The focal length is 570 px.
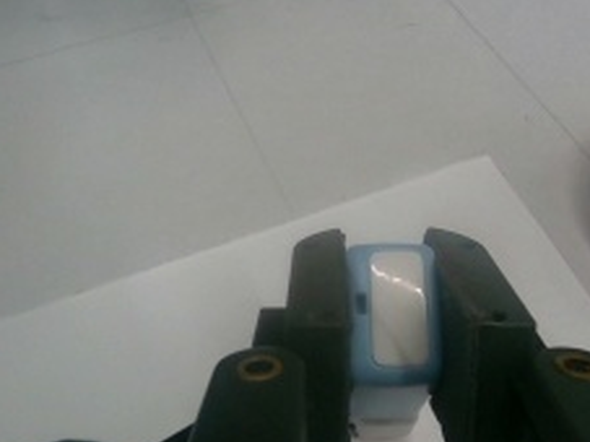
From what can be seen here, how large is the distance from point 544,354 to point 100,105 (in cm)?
16.2

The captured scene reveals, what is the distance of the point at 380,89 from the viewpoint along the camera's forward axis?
0.615ft

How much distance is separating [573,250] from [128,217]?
0.408 ft

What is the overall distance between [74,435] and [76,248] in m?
0.05

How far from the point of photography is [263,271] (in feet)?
0.49

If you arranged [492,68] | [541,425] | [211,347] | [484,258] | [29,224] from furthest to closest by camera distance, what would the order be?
1. [492,68]
2. [29,224]
3. [211,347]
4. [484,258]
5. [541,425]

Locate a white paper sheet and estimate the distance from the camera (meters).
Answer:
[136,336], 0.142 meters

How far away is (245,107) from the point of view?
186 mm

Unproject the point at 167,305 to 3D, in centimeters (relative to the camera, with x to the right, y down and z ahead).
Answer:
(-3.3, 2.2, 14.7)

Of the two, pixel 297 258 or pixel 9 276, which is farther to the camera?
pixel 9 276

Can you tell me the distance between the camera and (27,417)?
0.13 metres

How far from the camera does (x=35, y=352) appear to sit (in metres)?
0.14

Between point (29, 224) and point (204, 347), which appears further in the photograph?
point (29, 224)

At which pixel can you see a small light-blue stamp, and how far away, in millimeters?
(391,313), 87 millimeters

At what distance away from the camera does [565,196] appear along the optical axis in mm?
160

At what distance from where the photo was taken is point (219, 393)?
6.6 cm

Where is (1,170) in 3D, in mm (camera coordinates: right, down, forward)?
(-88, -15, 176)

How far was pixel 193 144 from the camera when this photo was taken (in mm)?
178

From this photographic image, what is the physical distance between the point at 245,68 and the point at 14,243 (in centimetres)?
9.1
